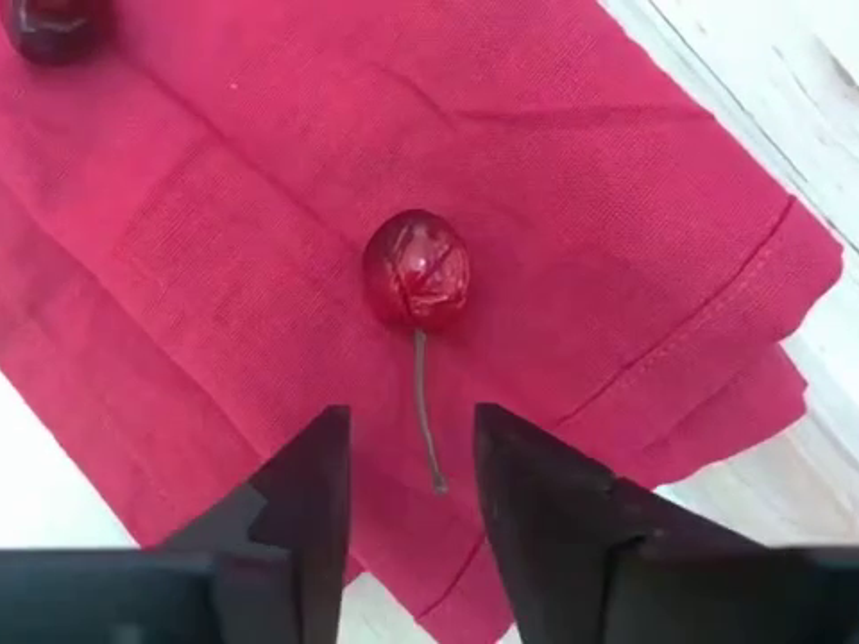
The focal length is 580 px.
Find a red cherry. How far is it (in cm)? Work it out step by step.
Pixel: (56, 27)
Edges: (8, 32), (101, 32)
Size in the image = 101 - 8 = 93 px
Real size ≈ 1.7 cm
Depth = focal length · real size / size in the image = 580 · 1.7 / 93 = 10.6 cm
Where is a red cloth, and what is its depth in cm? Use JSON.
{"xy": [135, 197], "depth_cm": 11.9}
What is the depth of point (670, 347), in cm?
10.3
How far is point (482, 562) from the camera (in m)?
0.111
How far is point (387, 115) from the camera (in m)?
0.113
